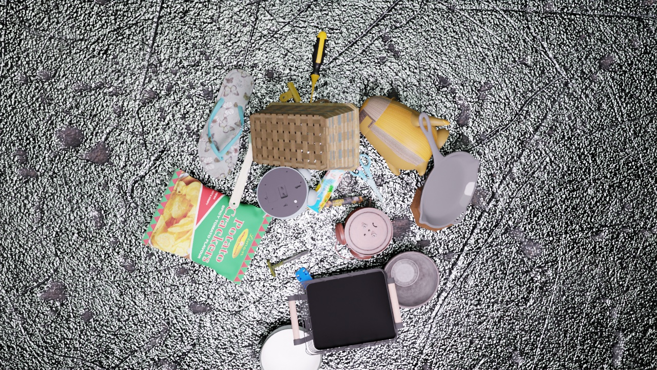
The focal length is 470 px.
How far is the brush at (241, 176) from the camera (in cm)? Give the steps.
Edge pixels: (251, 137), (230, 207)
Actual size across the view ≈ 17.2 cm
Apparent size = √((251 - 230)² + (207 - 137)²) = 73 px
Distance = focal length × actual size / apparent size = 470 × 17.2 / 73 = 110.7 cm
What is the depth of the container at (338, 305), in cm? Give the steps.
Edge pixels: (288, 327), (399, 307)
Actual size across the view ≈ 25.9 cm
Apparent size = √((399 - 288)² + (327 - 307)²) = 113 px
Distance = focal length × actual size / apparent size = 470 × 25.9 / 113 = 107.7 cm
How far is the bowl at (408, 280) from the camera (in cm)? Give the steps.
Edge pixels: (401, 252), (424, 304)
Actual size across the view ≈ 14.2 cm
Apparent size = √((424 - 401)² + (304 - 252)²) = 57 px
Distance = focal length × actual size / apparent size = 470 × 14.2 / 57 = 117.1 cm
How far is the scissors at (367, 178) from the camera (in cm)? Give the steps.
Edge pixels: (350, 171), (383, 202)
Actual size across the view ≈ 11.3 cm
Apparent size = √((383 - 350)² + (202 - 171)²) = 45 px
Distance = focal length × actual size / apparent size = 470 × 11.3 / 45 = 118.0 cm
